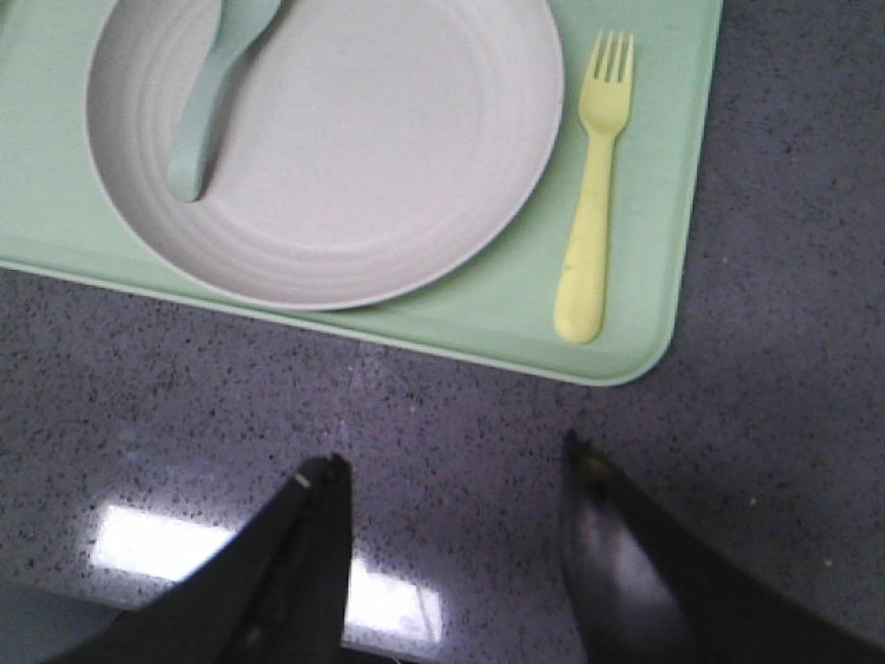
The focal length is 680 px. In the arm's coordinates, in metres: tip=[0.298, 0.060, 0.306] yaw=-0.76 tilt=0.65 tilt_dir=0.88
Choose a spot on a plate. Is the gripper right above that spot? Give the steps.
Plate: at (389, 127)
Spot straight below the gripper: (478, 511)
Error right in the image ≈ -0.038 m
Error up in the image ≈ 0.188 m
Image right, in the arm's axes = (cos(yaw), sin(yaw)) = (cos(-0.76), sin(-0.76)) = (0.725, -0.689)
Image up, in the arm's axes = (-sin(yaw), cos(yaw)) = (0.689, 0.725)
Move = error right * image right + error up * image up = -0.038 * (0.725, -0.689) + 0.188 * (0.689, 0.725) = (0.102, 0.162) m
Target = tip + move = (0.298, 0.060) + (0.102, 0.162) = (0.400, 0.222) m
Distance to move = sqrt(0.102^2 + 0.162^2) = 0.191 m
Lined up (within 0.02 m)? 0.191 >= 0.02, so no
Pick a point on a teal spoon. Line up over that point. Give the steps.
Teal spoon: at (195, 134)
Spot straight below the gripper: (478, 511)
Error right in the image ≈ -0.132 m
Error up in the image ≈ 0.181 m
Image right, in the arm's axes = (cos(yaw), sin(yaw)) = (cos(-0.76), sin(-0.76)) = (0.725, -0.689)
Image up, in the arm's axes = (-sin(yaw), cos(yaw)) = (0.689, 0.725)
Move = error right * image right + error up * image up = -0.132 * (0.725, -0.689) + 0.181 * (0.689, 0.725) = (0.029, 0.222) m
Target = tip + move = (0.298, 0.060) + (0.029, 0.222) = (0.327, 0.282) m
Distance to move = sqrt(0.029^2 + 0.222^2) = 0.224 m
Already lined up (within 0.02 m)? 0.224 >= 0.02, so no
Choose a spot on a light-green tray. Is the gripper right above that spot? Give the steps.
Light-green tray: at (487, 314)
Spot straight below the gripper: (478, 511)
Error right in the image ≈ 0.007 m
Error up in the image ≈ 0.090 m
Image right, in the arm's axes = (cos(yaw), sin(yaw)) = (cos(-0.76), sin(-0.76)) = (0.725, -0.689)
Image up, in the arm's axes = (-sin(yaw), cos(yaw)) = (0.689, 0.725)
Move = error right * image right + error up * image up = 0.007 * (0.725, -0.689) + 0.090 * (0.689, 0.725) = (0.067, 0.060) m
Target = tip + move = (0.298, 0.060) + (0.067, 0.060) = (0.365, 0.120) m
Distance to move = sqrt(0.067^2 + 0.060^2) = 0.090 m
Lined up (within 0.02 m)? 0.090 >= 0.02, so no
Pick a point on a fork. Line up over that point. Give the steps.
Fork: at (603, 107)
Spot straight below the gripper: (478, 511)
Error right in the image ≈ 0.069 m
Error up in the image ≈ 0.193 m
Image right, in the arm's axes = (cos(yaw), sin(yaw)) = (cos(-0.76), sin(-0.76)) = (0.725, -0.689)
Image up, in the arm's axes = (-sin(yaw), cos(yaw)) = (0.689, 0.725)
Move = error right * image right + error up * image up = 0.069 * (0.725, -0.689) + 0.193 * (0.689, 0.725) = (0.183, 0.092) m
Target = tip + move = (0.298, 0.060) + (0.183, 0.092) = (0.481, 0.152) m
Distance to move = sqrt(0.183^2 + 0.092^2) = 0.205 m
Already lined up (within 0.02 m)? 0.205 >= 0.02, so no
